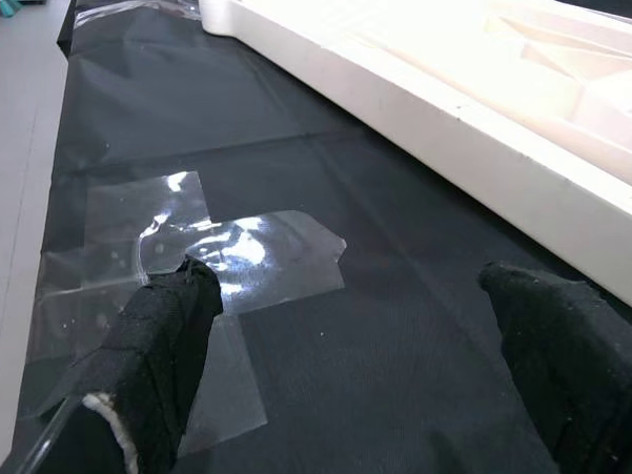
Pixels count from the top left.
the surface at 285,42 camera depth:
13.6 inches.
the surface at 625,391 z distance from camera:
2.4 inches.
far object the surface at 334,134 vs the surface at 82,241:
The surface at 334,134.
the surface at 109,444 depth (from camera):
2.4 inches.
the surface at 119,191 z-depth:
9.5 inches.
